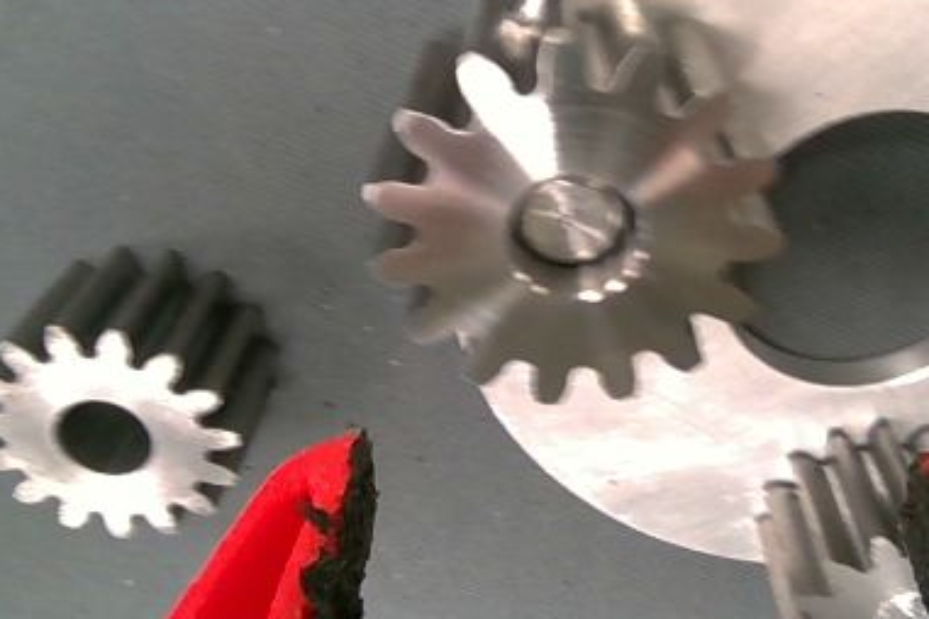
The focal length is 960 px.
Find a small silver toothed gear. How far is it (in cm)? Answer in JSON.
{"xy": [130, 383], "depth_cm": 14.6}
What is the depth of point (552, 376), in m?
0.132
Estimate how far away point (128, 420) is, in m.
0.158
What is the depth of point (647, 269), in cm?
12.2
